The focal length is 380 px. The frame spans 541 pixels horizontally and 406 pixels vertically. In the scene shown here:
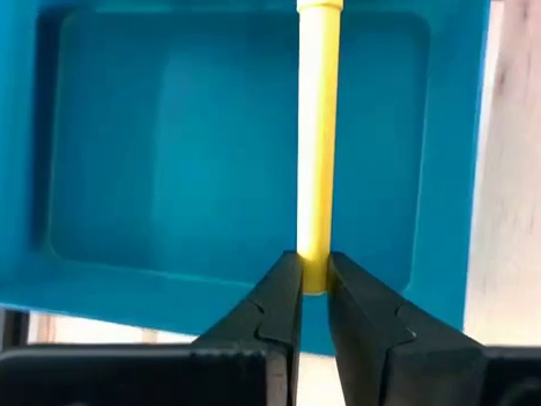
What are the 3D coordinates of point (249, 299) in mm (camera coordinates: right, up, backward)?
(-4, -19, -76)

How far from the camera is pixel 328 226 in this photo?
10.1 cm

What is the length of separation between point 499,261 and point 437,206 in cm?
5.3

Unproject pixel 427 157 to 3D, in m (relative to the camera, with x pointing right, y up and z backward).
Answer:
(0.087, 0.025, -0.205)

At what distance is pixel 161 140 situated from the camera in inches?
9.53

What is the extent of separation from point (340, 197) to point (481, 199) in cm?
7.8

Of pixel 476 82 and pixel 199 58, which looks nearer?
pixel 476 82

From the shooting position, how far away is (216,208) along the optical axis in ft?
0.770

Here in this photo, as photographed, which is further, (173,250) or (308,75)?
(173,250)

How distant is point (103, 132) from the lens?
25.1cm

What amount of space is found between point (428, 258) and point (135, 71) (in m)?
0.212

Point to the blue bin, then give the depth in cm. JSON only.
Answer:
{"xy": [88, 145], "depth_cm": 25.3}

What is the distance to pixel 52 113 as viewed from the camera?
0.836 feet

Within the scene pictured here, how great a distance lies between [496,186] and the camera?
0.656ft

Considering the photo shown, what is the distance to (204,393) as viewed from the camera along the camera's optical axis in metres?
0.036

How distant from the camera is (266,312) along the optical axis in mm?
69

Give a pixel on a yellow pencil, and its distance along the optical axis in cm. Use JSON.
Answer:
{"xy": [318, 132], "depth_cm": 9.6}

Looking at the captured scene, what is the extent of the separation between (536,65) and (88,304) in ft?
0.883
